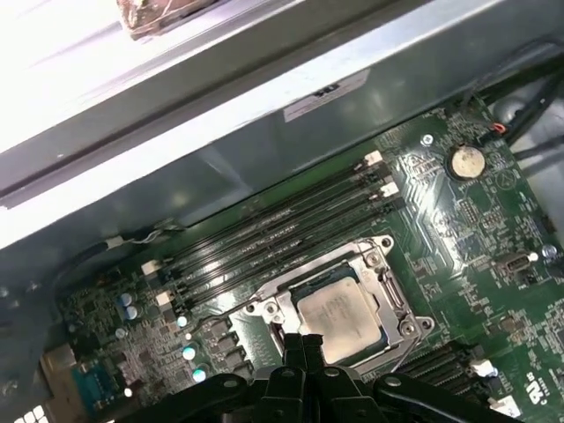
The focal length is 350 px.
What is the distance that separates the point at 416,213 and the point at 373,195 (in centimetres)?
3.1

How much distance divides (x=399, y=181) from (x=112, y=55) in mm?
224

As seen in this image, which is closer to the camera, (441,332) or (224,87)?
(224,87)

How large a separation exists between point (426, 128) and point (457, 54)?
8.3cm

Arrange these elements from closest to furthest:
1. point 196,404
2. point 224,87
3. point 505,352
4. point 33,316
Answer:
point 224,87 → point 196,404 → point 33,316 → point 505,352

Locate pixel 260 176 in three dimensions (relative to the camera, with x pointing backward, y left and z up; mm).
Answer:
(-191, 11, 21)

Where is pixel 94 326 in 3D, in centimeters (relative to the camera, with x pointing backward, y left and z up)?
(-22.3, 11.9, -7.2)

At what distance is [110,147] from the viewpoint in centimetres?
7.4

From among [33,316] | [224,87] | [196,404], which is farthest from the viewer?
[33,316]

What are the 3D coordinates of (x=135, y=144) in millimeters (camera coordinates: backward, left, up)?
(-74, 31, 15)

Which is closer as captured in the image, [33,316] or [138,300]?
[33,316]

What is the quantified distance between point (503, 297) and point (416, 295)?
5.3 cm

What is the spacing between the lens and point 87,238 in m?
0.16

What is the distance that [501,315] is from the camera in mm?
213

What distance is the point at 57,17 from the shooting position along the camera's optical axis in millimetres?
248

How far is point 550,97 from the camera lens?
8.78 inches

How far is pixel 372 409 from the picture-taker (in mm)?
90

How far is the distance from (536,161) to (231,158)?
214 millimetres

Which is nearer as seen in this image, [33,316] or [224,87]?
[224,87]

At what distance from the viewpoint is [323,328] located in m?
0.21

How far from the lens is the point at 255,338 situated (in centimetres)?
21.8

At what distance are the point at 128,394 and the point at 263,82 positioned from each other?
0.21 metres

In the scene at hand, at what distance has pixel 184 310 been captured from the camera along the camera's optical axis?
210 millimetres
